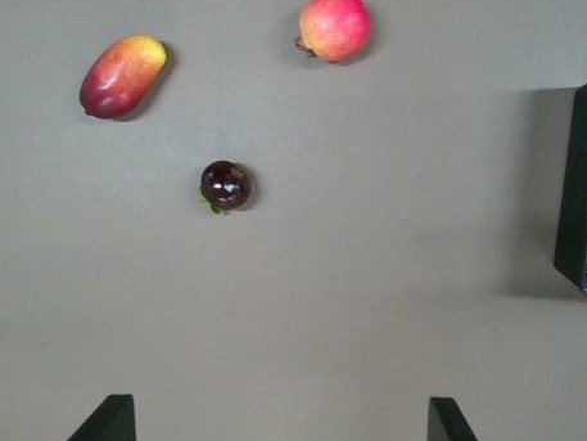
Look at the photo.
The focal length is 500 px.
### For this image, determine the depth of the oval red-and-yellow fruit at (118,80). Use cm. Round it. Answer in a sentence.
In camera coordinates, the oval red-and-yellow fruit at (118,80) has a depth of 58 cm.

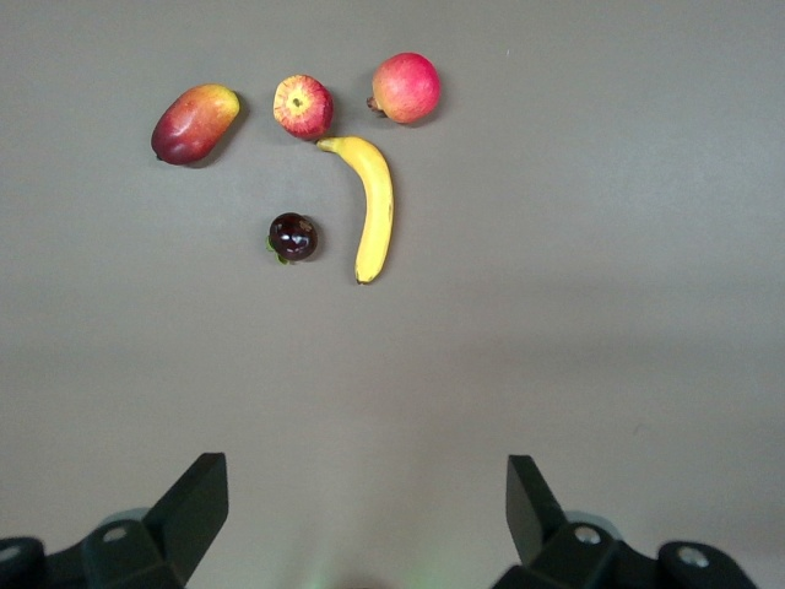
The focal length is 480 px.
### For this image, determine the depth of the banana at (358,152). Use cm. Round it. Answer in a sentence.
In camera coordinates, the banana at (358,152) has a depth of 58 cm.

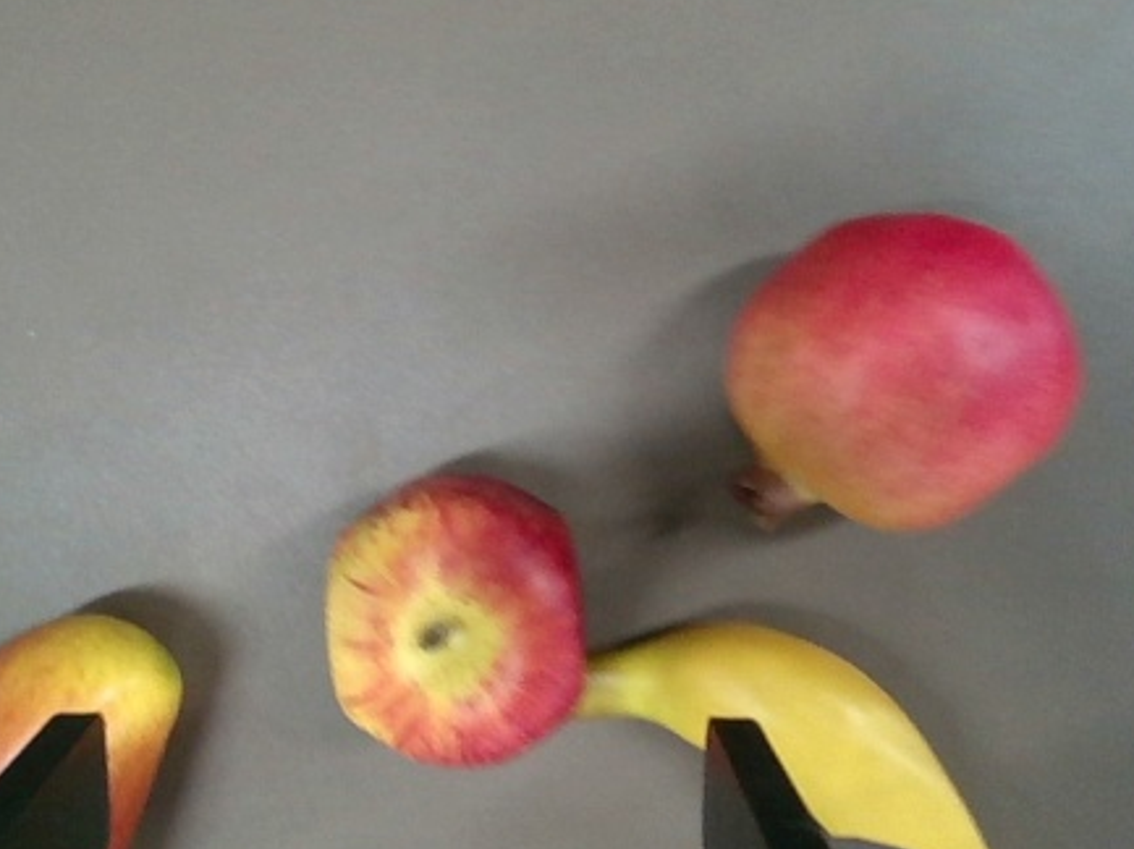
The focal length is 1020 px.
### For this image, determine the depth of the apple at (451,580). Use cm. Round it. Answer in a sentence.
In camera coordinates, the apple at (451,580) has a depth of 24 cm.

